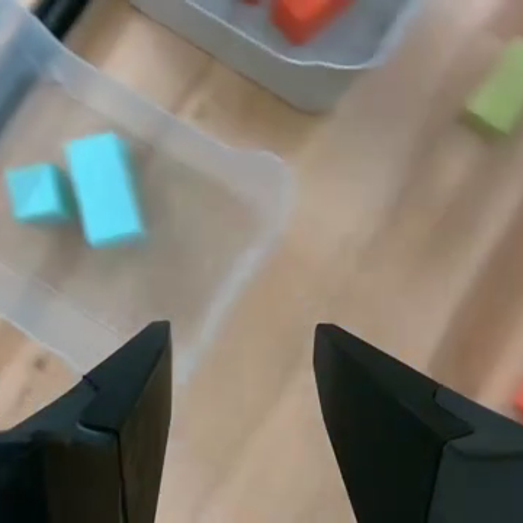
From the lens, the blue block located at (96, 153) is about ten inches away.
